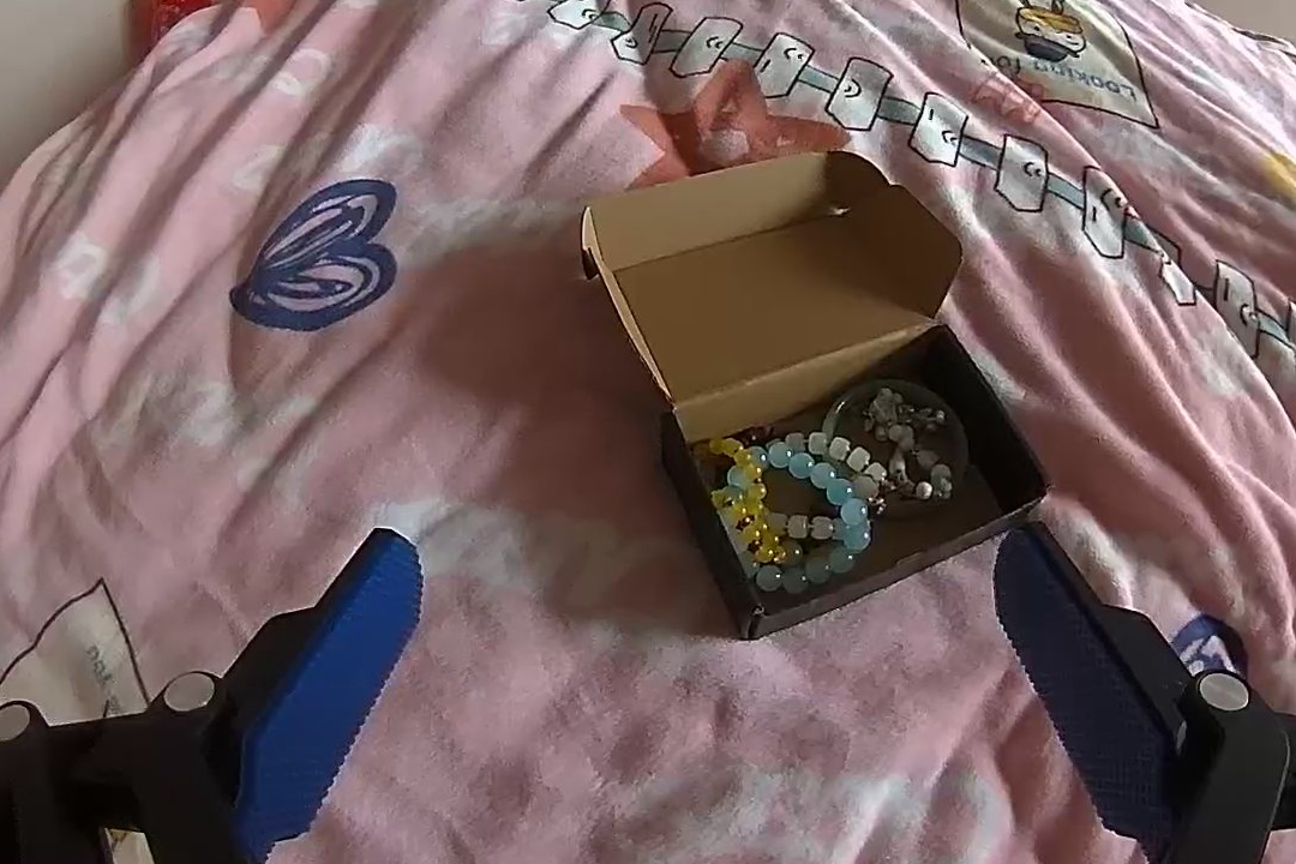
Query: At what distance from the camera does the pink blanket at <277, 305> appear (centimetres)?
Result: 37.5cm
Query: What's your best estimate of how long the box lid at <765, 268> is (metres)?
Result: 0.174m
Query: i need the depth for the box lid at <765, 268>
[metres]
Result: 0.386m
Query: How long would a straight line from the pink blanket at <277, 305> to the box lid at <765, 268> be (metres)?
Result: 0.279m
